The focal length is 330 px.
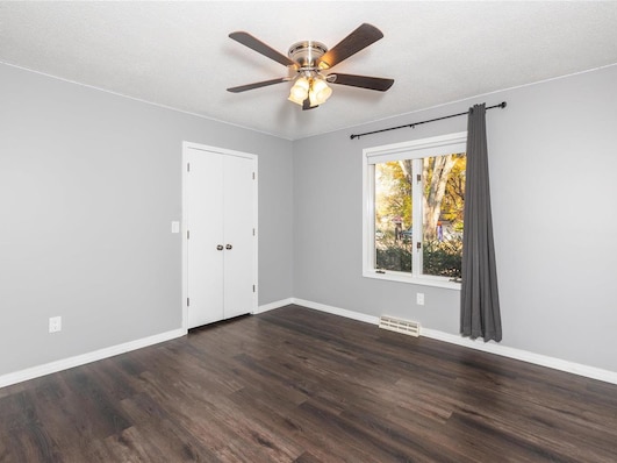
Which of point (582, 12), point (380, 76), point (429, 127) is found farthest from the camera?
point (429, 127)

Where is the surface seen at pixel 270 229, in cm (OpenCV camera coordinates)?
(-55, -2, 483)

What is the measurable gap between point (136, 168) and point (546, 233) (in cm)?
399

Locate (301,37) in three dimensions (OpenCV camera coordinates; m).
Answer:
(-0.05, -1.32, 2.27)

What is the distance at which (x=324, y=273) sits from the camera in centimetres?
473

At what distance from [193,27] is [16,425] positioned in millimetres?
2842

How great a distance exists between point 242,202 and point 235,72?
1954mm

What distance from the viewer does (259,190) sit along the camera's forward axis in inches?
184

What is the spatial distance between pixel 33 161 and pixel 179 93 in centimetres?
138

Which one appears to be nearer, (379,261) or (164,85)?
(164,85)

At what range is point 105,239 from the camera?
3.22 metres

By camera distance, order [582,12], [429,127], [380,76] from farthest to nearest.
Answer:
[429,127], [380,76], [582,12]

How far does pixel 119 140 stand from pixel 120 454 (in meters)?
2.71

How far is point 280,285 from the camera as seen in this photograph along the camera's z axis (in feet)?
16.3

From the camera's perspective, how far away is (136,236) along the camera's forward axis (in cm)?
343

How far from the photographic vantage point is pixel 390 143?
158 inches

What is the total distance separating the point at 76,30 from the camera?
7.22 feet

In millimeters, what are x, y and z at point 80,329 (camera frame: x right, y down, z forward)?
(-2084, 900, 3048)

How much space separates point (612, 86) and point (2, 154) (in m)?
4.92

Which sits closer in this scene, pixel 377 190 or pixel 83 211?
pixel 83 211

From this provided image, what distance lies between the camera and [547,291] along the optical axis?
2.99 meters

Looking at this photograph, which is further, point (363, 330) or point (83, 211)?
point (363, 330)

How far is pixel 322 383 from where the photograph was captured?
270 centimetres
